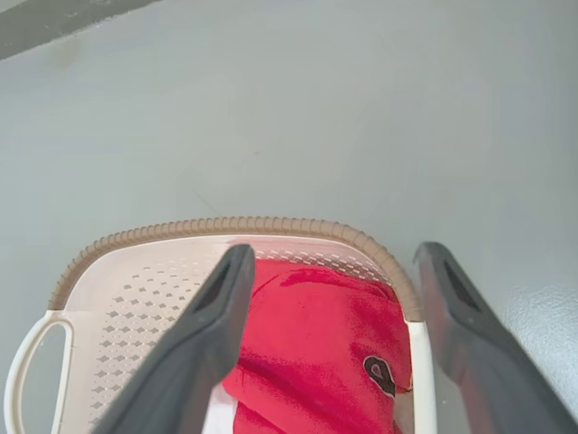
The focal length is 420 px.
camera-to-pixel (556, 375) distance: 271 millimetres
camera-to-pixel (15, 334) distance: 554 millimetres
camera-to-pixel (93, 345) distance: 340 millimetres
